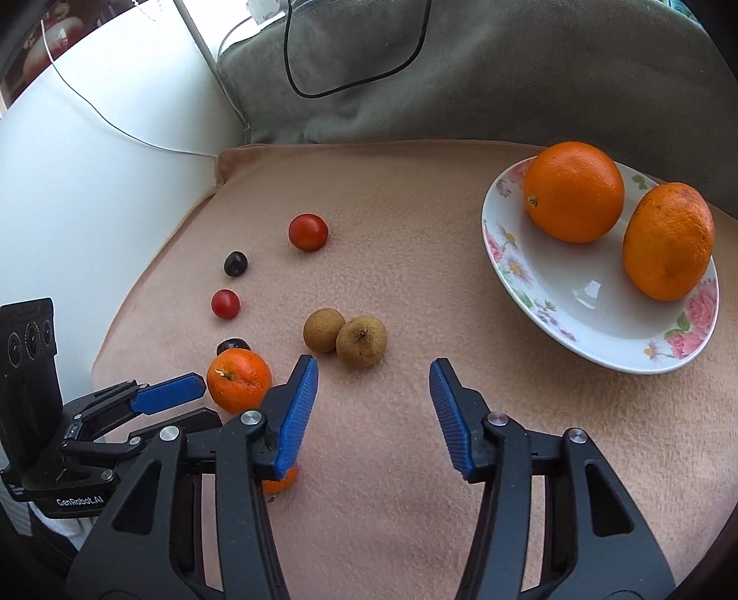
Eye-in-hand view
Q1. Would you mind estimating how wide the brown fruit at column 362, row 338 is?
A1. 3 centimeters or so.

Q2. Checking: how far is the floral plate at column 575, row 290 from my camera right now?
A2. It's roughly 13 centimeters from the lens.

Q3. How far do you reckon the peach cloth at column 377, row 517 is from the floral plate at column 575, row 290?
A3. ~16 centimeters

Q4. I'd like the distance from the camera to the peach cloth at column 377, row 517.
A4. About 10 centimeters from the camera.

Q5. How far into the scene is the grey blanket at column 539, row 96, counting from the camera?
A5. I'd estimate 16 centimeters.

